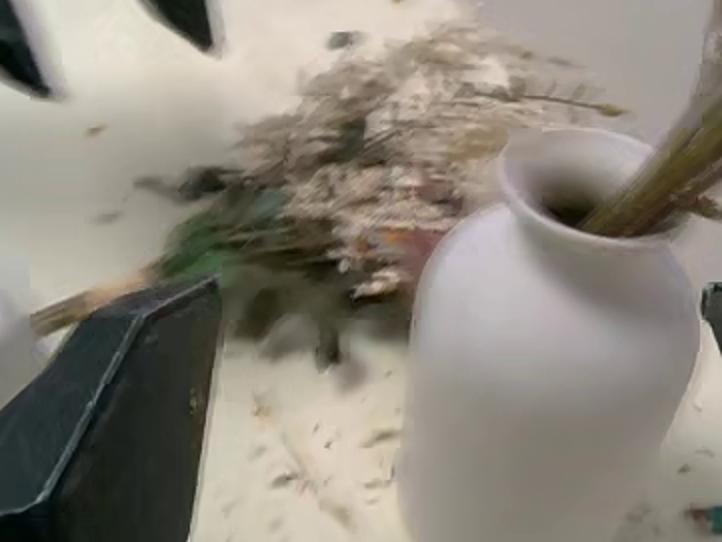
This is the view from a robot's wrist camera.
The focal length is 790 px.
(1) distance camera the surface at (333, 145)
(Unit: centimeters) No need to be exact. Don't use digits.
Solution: thirty-one centimetres
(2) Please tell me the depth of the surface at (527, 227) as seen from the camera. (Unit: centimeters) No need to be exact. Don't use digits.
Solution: eighteen centimetres
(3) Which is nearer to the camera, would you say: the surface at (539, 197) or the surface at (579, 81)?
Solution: the surface at (539, 197)
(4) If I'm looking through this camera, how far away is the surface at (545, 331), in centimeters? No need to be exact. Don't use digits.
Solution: eighteen centimetres
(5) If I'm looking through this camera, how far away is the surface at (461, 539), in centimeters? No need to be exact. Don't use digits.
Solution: twenty-three centimetres
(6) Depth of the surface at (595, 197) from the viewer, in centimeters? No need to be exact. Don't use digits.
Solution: twenty centimetres
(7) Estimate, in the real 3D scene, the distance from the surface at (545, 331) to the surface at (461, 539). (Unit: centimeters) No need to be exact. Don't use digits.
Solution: eight centimetres
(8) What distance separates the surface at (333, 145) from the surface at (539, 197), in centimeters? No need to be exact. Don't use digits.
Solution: thirteen centimetres
